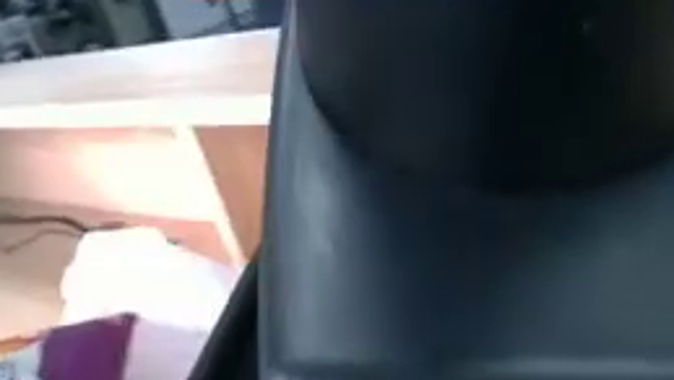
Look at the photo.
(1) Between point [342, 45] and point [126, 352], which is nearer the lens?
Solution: point [342, 45]
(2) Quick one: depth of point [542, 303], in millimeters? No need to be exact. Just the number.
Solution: 57
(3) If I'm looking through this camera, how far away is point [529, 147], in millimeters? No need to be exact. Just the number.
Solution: 58
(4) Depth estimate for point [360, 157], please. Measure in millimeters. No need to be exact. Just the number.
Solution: 64
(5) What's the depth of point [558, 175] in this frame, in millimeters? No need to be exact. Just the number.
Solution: 60
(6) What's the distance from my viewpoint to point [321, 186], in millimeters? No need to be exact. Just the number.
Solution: 63
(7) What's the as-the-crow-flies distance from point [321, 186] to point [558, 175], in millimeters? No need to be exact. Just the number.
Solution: 17
